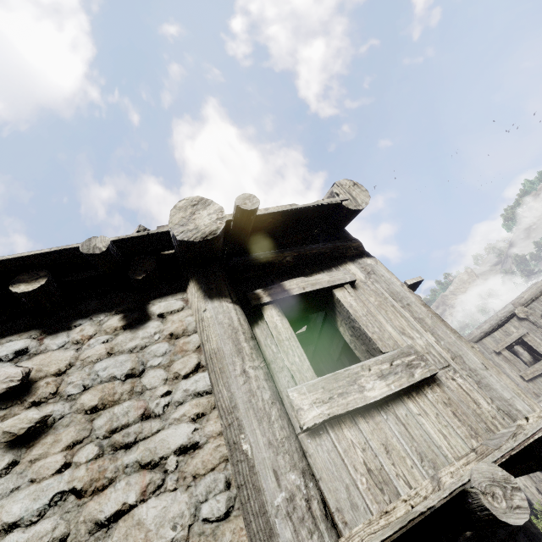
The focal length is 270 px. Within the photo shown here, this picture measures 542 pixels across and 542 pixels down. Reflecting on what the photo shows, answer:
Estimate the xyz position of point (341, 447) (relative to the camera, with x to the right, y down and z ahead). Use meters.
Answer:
(0.53, 1.33, 2.04)

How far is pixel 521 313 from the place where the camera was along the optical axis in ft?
34.4

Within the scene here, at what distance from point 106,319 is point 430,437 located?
120 inches

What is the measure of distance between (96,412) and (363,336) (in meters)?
2.48

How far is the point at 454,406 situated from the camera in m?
2.34

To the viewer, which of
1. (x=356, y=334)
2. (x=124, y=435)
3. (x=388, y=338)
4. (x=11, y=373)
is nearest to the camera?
(x=124, y=435)

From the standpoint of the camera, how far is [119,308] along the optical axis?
110 inches

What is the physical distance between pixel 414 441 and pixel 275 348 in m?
1.34

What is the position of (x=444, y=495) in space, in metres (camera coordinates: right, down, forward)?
(1.11, 1.45, 1.74)

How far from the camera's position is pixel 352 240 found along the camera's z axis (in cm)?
398

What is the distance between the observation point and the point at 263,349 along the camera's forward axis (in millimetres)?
2666

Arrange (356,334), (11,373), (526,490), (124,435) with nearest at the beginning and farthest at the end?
1. (124,435)
2. (11,373)
3. (356,334)
4. (526,490)

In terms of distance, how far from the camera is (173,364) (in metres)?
2.35

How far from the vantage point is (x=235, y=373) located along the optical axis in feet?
7.09

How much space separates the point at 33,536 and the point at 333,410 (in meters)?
1.97

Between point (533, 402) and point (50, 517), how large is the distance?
3.64m

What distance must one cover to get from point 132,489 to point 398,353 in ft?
7.69

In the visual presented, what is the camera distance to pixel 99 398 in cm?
212

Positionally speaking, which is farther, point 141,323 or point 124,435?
point 141,323

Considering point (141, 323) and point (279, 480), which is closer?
point (279, 480)

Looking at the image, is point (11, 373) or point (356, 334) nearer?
point (11, 373)

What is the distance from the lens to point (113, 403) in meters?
2.09

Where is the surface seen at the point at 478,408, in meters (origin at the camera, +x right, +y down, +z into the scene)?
(1.80, 1.19, 2.34)
